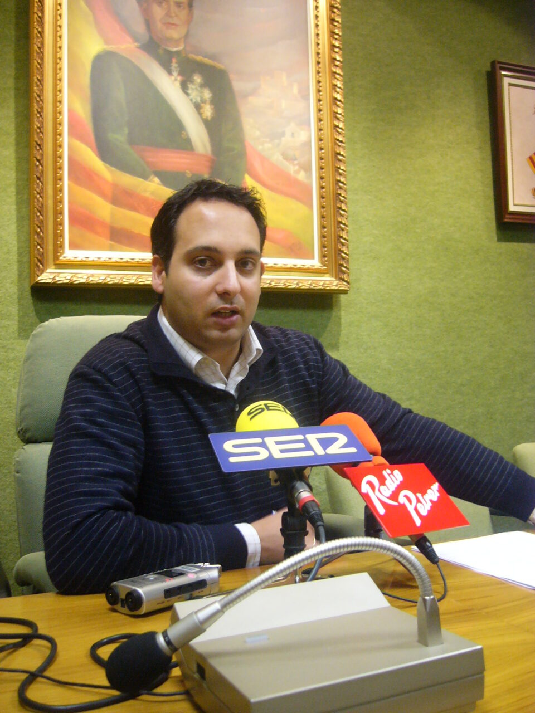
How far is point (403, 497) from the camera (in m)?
1.01
